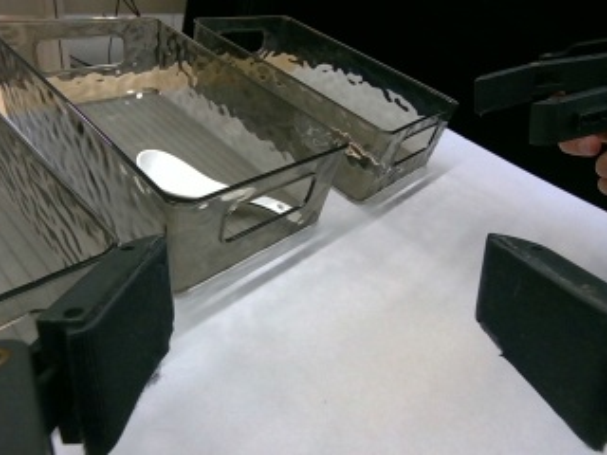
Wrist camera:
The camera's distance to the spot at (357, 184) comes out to 38.0 cm.
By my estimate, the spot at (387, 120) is 49.4 cm from the camera.
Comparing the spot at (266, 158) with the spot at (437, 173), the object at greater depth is the spot at (437, 173).
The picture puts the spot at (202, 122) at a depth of 41.7 cm.
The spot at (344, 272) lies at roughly 31.4 cm from the camera.
